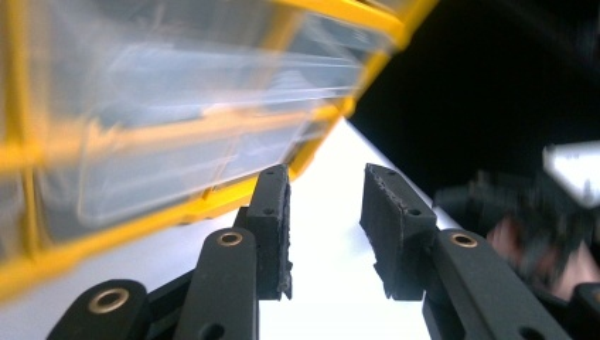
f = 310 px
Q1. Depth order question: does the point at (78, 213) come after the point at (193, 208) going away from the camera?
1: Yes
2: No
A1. 2

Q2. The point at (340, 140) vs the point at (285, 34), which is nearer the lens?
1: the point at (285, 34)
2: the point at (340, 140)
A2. 1

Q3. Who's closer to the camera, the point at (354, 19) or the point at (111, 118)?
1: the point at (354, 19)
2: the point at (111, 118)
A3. 2

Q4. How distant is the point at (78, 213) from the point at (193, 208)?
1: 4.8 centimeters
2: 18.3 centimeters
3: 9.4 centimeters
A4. 3

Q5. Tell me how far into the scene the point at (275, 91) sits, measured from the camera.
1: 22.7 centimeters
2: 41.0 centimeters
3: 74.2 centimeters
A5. 1

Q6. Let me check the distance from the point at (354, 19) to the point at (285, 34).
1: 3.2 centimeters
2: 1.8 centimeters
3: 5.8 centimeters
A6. 3

